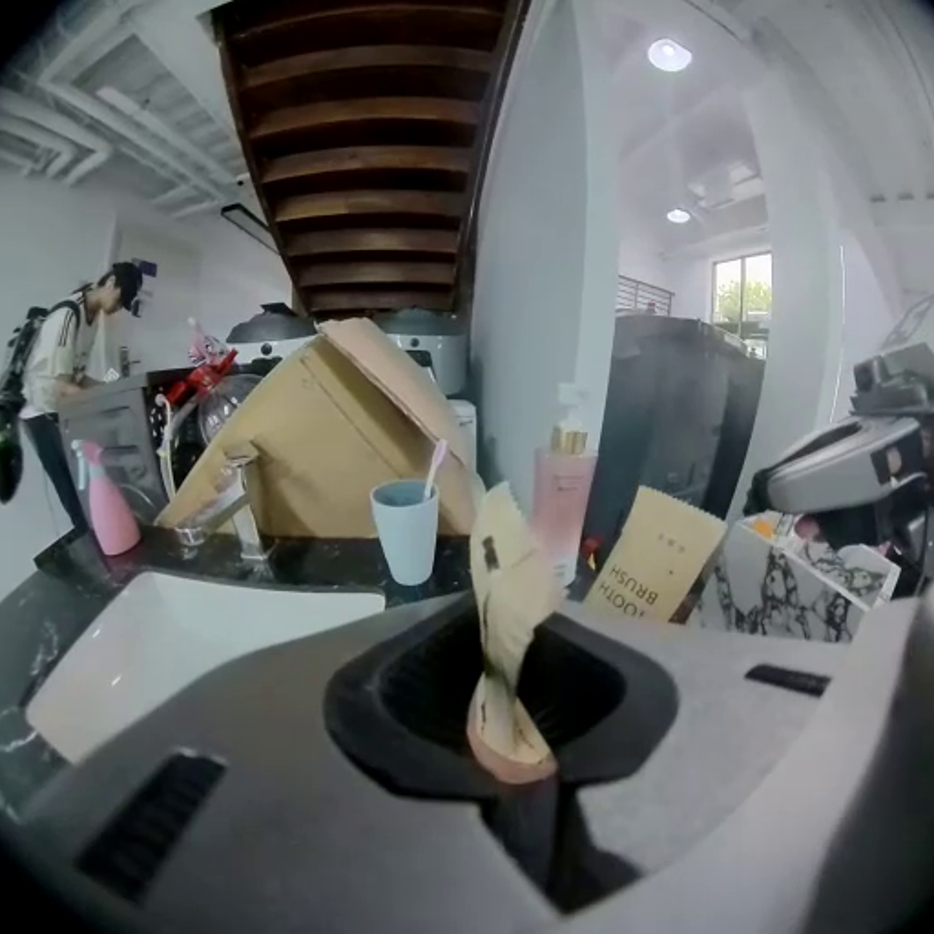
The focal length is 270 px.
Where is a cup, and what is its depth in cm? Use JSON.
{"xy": [407, 520], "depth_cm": 29.8}
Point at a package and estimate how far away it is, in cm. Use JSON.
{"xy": [345, 416], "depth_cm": 32.4}
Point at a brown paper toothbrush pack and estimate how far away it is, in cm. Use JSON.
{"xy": [670, 540], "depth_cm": 12.1}
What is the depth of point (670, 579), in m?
0.116
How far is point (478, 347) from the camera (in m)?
1.961
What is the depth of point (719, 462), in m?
0.924
